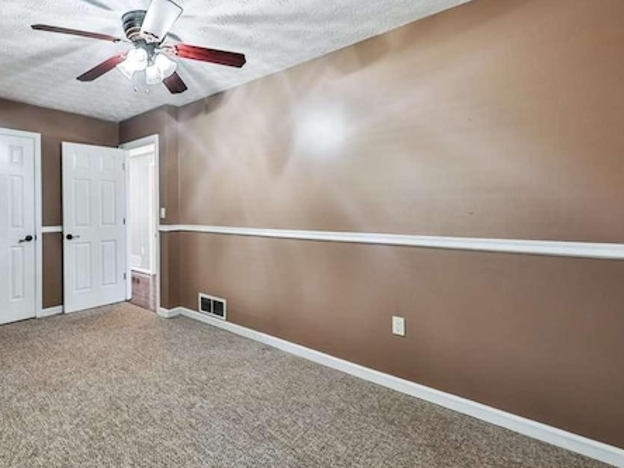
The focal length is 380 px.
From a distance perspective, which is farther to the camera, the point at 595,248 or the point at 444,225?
the point at 444,225

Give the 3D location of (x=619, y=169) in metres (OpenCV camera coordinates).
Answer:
(1.44, -0.31, 2.02)

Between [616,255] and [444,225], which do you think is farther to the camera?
[444,225]

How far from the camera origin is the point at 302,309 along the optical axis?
3.24 m

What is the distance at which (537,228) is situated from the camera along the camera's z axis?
2.23 metres

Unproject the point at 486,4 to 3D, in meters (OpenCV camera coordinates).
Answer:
(0.98, -1.32, 2.31)

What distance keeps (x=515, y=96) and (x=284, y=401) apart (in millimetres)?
2263

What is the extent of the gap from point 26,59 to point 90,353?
2.43m

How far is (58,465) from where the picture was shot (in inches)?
67.3

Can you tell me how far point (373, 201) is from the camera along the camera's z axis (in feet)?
9.18

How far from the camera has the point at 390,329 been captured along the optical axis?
9.08ft

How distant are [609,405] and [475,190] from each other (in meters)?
1.24

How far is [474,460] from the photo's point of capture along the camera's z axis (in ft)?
6.67

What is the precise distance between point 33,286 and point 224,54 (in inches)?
139

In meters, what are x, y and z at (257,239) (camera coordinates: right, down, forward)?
(-0.53, 0.05, 3.52)

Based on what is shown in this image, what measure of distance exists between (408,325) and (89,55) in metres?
3.05

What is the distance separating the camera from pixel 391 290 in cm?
276

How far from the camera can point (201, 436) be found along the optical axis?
6.68 ft

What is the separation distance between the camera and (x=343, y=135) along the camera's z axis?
290cm

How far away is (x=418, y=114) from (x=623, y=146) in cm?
103
